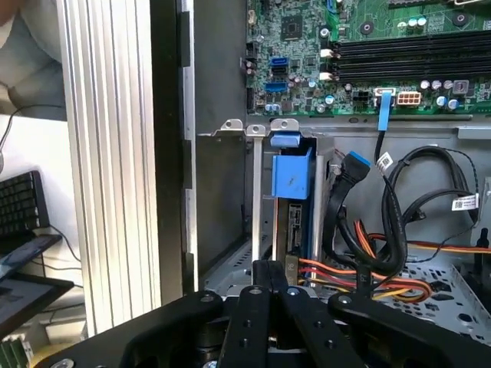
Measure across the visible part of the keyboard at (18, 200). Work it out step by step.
Actual size ≈ 11.7 cm
Opposite edges: (14, 177), (25, 232)
Size in pixels = √((25 - 14)² + (232 - 177)²) = 56 px
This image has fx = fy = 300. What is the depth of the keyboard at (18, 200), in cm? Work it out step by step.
Distance = focal length × actual size / size in pixels = 300 × 11.7 / 56 = 62.7 cm
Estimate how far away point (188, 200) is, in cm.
20.3
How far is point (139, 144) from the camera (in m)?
0.415
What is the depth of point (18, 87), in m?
0.642
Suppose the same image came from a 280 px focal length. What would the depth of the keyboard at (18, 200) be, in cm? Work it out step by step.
Distance = focal length × actual size / size in pixels = 280 × 11.7 / 56 = 58.5 cm
